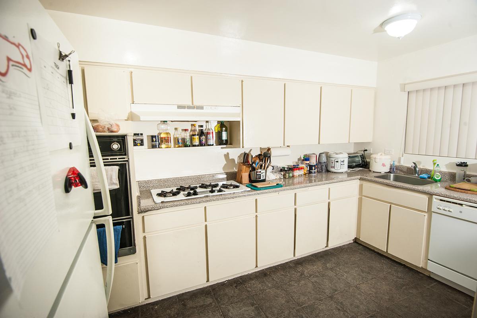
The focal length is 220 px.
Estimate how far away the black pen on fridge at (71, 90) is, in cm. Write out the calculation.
Edges: (68, 59), (74, 119)
True size: about 21.4 cm
Size in pixels = sqrt((74 - 68)^2 + (119 - 59)^2) = 60 px
Depth = focal length * true size / size in pixels = 220 * 21.4 / 60 = 78.5 cm
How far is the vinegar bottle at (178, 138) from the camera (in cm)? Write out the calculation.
Edges: (177, 127), (179, 147)
True size: about 21.5 cm
Size in pixels = sqrt((179 - 177)^2 + (147 - 127)^2) = 20 px
Depth = focal length * true size / size in pixels = 220 * 21.5 / 20 = 236.5 cm
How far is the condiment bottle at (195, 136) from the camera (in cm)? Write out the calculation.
Edges: (193, 123), (195, 146)
True size: about 25.2 cm
Size in pixels = sqrt((195 - 193)^2 + (146 - 123)^2) = 23 px
Depth = focal length * true size / size in pixels = 220 * 25.2 / 23 = 241.0 cm
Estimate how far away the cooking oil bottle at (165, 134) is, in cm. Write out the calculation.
Edges: (162, 121), (166, 148)
True size: about 28.6 cm
Size in pixels = sqrt((166 - 162)^2 + (148 - 121)^2) = 27 px
Depth = focal length * true size / size in pixels = 220 * 28.6 / 27 = 233.0 cm
